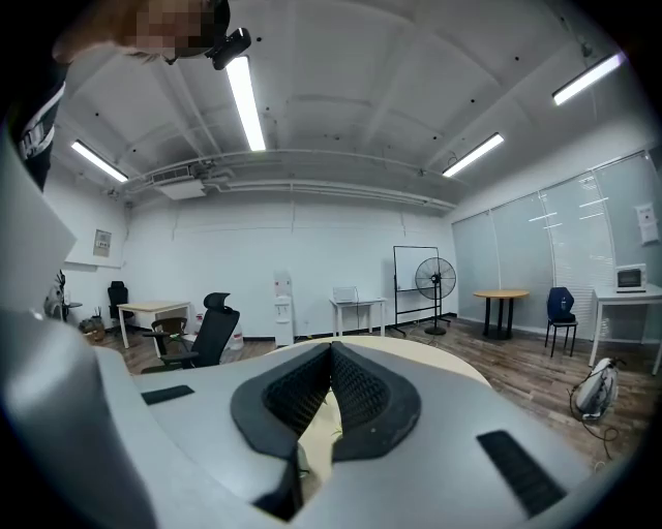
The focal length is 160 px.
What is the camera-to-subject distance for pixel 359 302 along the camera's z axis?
2283 mm

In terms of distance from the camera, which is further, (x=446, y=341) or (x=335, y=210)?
(x=335, y=210)

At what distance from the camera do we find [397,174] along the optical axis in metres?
3.023

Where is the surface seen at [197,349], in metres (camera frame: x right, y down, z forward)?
(-1.128, 0.697, 0.957)

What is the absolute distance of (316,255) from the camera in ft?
9.077

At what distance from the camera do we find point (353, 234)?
294.8 centimetres

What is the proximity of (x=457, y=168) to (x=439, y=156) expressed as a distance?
0.733 m

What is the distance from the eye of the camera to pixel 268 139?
214.6 cm

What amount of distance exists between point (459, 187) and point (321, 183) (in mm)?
3178

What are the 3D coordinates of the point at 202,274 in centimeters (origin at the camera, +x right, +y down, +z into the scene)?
(-234.9, 15.1, 232.5)

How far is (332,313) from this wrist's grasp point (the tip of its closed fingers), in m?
2.748

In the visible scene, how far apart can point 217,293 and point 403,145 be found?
12.316 feet

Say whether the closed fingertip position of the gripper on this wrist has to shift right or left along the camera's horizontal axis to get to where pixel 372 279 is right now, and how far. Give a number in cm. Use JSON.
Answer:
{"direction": "right", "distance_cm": 76.9}

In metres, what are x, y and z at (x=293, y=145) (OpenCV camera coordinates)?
(-0.751, -2.282, 2.470)

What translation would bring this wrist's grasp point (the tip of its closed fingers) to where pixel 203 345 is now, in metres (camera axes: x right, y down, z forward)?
(-1.043, 0.593, 0.859)

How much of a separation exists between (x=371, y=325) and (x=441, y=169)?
12.389 ft

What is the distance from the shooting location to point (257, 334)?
2439mm

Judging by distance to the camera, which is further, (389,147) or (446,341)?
(389,147)

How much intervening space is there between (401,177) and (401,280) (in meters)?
2.317

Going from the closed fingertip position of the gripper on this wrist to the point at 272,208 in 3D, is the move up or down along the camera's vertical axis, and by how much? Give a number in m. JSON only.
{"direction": "up", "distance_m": 1.133}

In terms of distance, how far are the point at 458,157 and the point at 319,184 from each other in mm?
2990

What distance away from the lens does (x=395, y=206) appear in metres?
3.212

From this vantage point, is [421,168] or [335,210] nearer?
[421,168]

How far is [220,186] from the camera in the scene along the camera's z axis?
7.043 feet

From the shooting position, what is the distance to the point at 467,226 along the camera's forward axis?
277.8cm
